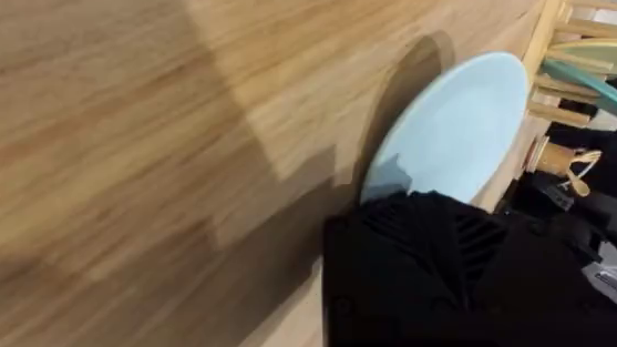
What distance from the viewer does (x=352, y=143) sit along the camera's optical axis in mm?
163

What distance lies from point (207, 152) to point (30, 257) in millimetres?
42

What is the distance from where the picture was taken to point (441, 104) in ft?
0.592

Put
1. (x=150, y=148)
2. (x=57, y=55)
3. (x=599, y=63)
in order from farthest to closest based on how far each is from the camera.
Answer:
(x=599, y=63)
(x=150, y=148)
(x=57, y=55)

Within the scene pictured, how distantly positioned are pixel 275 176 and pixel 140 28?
0.063 meters

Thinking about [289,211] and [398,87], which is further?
[398,87]

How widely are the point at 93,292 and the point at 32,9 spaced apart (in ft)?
0.190

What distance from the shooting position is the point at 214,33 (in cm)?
8.9

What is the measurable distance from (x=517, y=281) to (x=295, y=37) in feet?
0.352

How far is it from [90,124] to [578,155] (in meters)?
0.918

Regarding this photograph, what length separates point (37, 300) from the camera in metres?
0.079

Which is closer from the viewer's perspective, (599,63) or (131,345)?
(131,345)

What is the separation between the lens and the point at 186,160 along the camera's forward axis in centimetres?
9.6

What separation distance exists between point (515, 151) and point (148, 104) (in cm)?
66.2

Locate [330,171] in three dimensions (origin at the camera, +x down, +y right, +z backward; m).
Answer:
(-0.001, 0.009, -0.156)

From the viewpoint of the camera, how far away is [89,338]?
9.2 cm

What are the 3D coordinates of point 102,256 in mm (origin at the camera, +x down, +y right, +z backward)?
(18, -44, -87)

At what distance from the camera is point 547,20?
37.8 centimetres

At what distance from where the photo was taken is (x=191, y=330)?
0.122m

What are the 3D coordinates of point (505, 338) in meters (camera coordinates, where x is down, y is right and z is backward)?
(0.042, 0.050, -0.102)

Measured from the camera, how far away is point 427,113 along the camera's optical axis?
0.182m

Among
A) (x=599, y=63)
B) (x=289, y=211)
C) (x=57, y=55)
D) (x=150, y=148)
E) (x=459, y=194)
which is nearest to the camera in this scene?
(x=57, y=55)

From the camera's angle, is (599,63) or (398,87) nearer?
(398,87)
